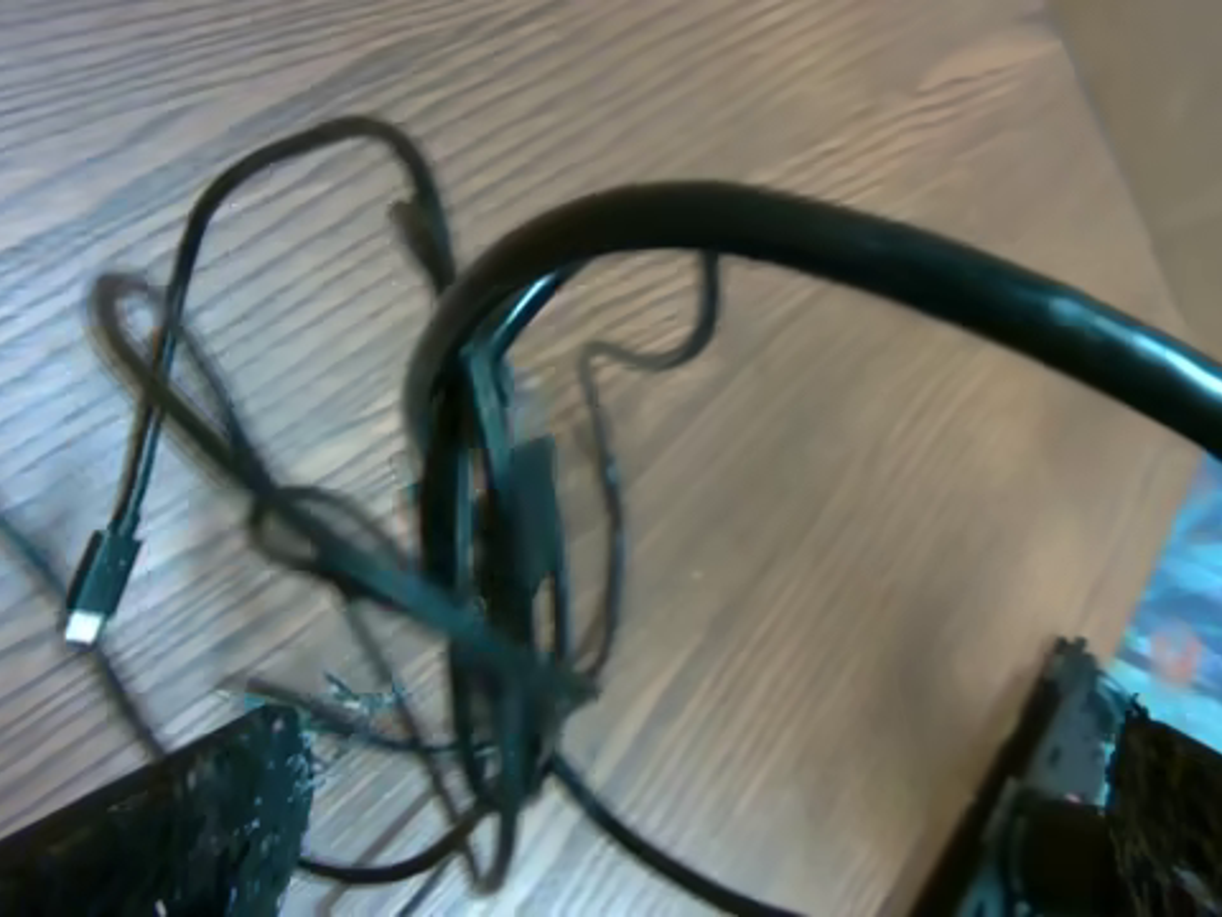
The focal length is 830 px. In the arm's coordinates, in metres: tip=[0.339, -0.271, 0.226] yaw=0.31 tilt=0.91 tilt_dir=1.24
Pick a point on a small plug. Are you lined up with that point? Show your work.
Small plug: pixel (103, 569)
Spot straight below the gripper: (288, 683)
Offset right in the image ≈ -0.056 m
Offset up in the image ≈ 0.035 m
Image right, in the arm's axes = (cos(yaw), sin(yaw)) = (cos(0.31), sin(0.31)) = (0.952, 0.305)
Image up, in the arm's axes = (-sin(yaw), cos(yaw)) = (-0.305, 0.952)
Move = offset right × image right + offset up × image up = -0.056 × (0.952, 0.305) + 0.035 × (-0.305, 0.952) = (-0.064, 0.016) m
New position = tip + move = (0.339, -0.271) + (-0.064, 0.016) = (0.275, -0.255) m
Distance to move = √((-0.064)² + 0.016²) = 0.066 m
Lined up (within 0.02 m)? 0.066 ≥ 0.02, so no
